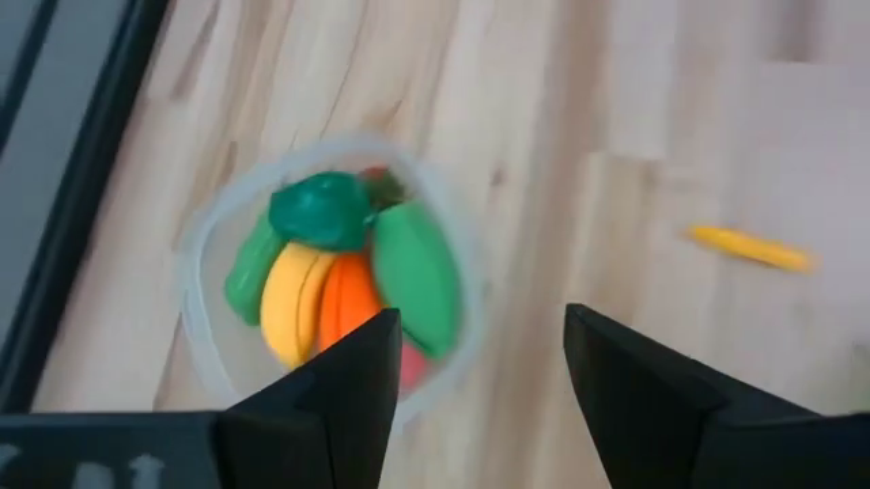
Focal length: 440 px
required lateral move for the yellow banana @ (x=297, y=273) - left
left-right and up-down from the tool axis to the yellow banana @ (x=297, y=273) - left: 0.10m and down: 0.05m
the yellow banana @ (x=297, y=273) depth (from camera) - 0.27m
